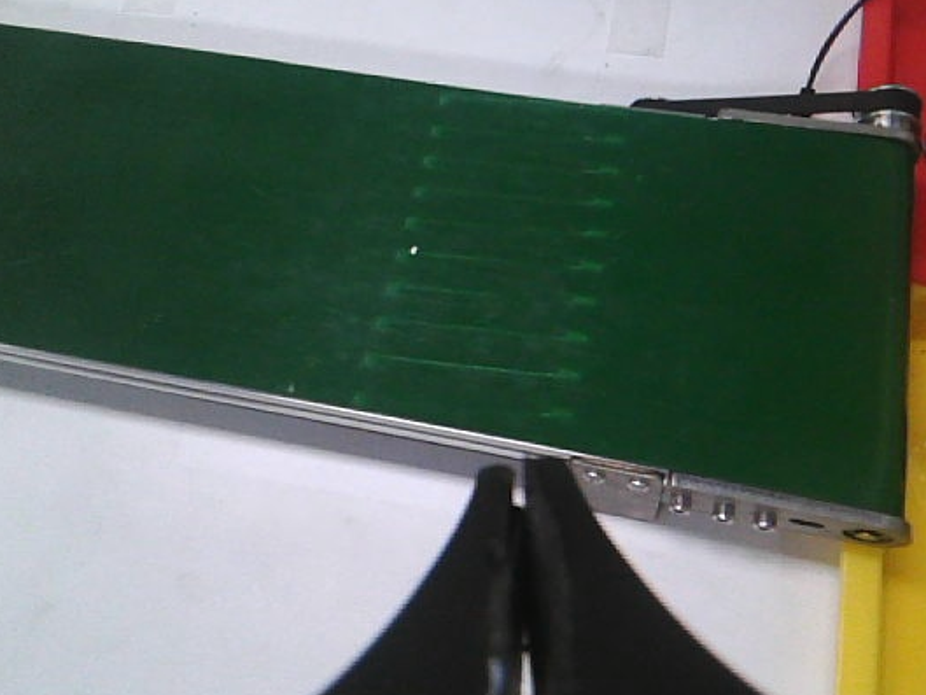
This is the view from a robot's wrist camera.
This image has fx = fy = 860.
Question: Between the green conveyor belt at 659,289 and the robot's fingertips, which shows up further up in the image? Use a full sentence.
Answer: The green conveyor belt at 659,289 is further up in the image.

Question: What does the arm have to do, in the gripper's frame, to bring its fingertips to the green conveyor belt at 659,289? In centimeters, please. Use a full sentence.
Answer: Measured from the fingertips in the end effector's frame, the green conveyor belt at 659,289 lies 4.9 centimeters to the right, 4.0 centimeters down and 20.5 centimeters forward.

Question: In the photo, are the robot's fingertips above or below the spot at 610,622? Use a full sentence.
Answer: In the photo, the robot's fingertips are above the spot at 610,622.

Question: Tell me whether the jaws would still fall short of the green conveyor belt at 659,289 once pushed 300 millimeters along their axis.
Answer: No

